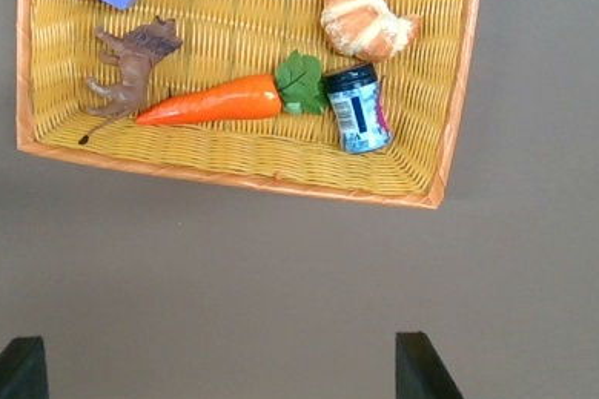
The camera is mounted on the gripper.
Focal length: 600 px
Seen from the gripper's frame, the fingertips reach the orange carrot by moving 3 millimetres right, 41 millimetres up and 398 millimetres forward.
